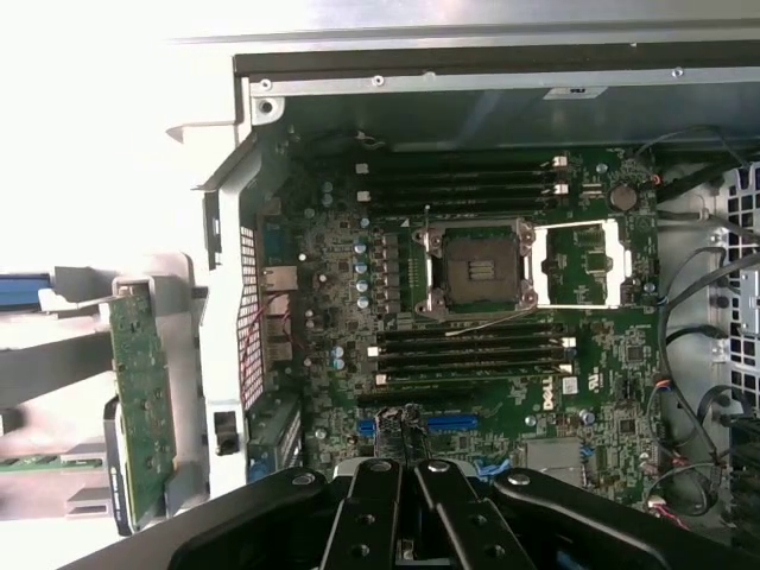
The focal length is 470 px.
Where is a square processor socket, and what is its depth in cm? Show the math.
Position in the image: (481, 266)
Edge pixels: (446, 271), (519, 269)
Size in pixels = sqrt((519 - 446)**2 + (271 - 269)**2) = 73 px
Real size ~ 5.7 cm
Depth = focal length * real size / size in pixels = 470 * 5.7 / 73 = 36.7 cm
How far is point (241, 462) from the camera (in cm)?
20.9
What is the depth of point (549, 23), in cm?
36.7
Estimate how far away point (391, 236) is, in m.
0.351
